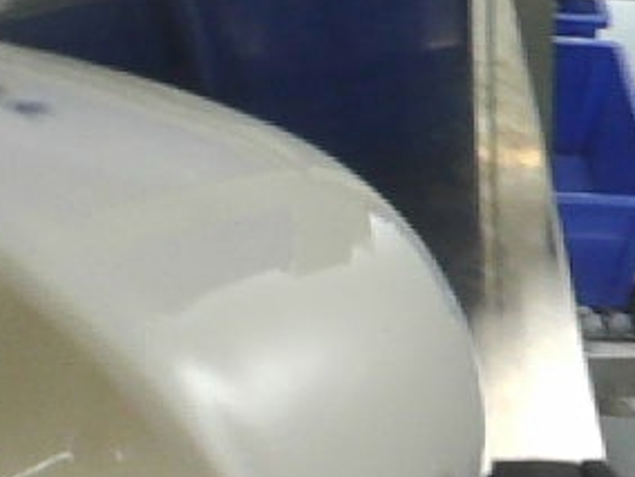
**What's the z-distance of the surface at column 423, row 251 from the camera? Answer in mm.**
130 mm

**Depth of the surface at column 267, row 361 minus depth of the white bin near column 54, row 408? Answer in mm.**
-81 mm

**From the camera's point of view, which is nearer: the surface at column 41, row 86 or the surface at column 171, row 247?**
the surface at column 171, row 247

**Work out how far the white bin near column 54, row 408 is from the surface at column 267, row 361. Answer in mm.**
90 mm

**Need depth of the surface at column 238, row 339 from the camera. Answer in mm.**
87 mm

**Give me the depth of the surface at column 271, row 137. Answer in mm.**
128 mm

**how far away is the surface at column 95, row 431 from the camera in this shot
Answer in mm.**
169 mm

